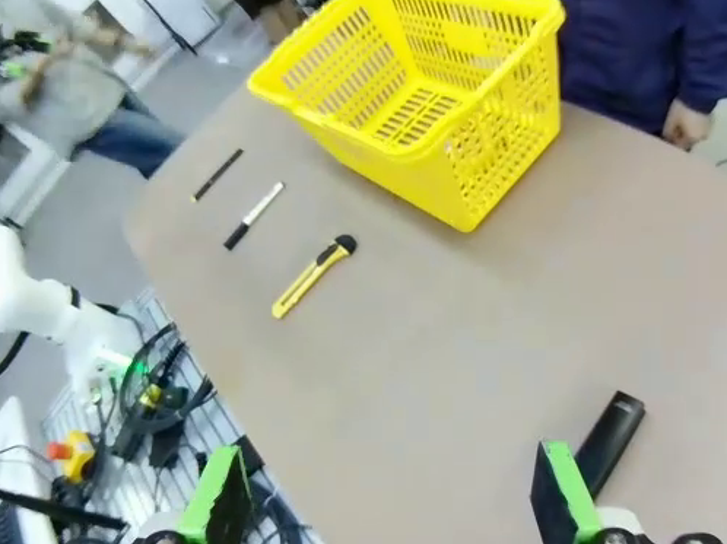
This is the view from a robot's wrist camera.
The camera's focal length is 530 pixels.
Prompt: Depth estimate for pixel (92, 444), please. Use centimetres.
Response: Around 93.2 centimetres.

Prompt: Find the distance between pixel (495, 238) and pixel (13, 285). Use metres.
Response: Just about 0.771 metres.

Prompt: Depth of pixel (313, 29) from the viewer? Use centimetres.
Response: That's 68.8 centimetres.

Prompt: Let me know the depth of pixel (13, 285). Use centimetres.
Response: About 77.1 centimetres.

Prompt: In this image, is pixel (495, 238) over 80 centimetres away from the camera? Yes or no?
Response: No

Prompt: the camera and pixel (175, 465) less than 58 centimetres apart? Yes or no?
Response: No

